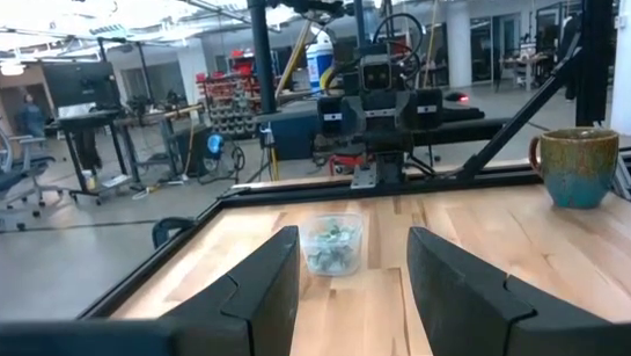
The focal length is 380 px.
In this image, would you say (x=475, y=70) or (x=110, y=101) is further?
(x=475, y=70)

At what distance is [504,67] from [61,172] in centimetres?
492.1

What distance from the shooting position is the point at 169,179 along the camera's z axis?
3.746 m

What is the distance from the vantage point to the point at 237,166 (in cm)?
366.1

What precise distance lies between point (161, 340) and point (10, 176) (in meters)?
4.341

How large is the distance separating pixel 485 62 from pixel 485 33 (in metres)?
0.308

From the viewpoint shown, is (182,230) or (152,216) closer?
(182,230)

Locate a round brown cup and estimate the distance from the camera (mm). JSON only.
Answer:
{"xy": [576, 165], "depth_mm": 518}

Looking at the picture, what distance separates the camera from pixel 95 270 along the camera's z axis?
7.334ft

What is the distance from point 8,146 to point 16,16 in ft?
5.257

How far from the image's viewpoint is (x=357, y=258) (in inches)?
17.20

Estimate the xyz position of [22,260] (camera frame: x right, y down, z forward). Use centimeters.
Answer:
(-194.6, 54.7, 249.3)

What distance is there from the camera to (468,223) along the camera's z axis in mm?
513

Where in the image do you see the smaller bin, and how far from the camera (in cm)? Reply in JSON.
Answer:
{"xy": [334, 244], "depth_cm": 42.7}

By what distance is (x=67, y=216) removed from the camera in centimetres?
314.6

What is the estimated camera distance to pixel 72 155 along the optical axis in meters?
3.576

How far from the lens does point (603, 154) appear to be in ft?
1.664

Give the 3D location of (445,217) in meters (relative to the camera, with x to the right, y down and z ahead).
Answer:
(0.189, 0.057, 0.544)

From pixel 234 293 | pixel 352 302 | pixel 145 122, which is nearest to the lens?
pixel 234 293
